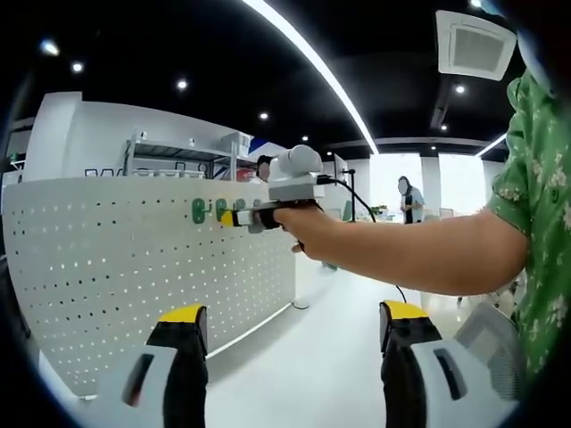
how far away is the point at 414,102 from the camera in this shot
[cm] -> roughly 238.6cm
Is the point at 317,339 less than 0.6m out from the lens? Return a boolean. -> true
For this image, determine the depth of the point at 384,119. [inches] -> roughly 130.9in
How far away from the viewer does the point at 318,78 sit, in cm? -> roughly 226.3cm
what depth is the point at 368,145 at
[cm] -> roughly 484.7cm
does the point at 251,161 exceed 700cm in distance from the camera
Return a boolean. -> false
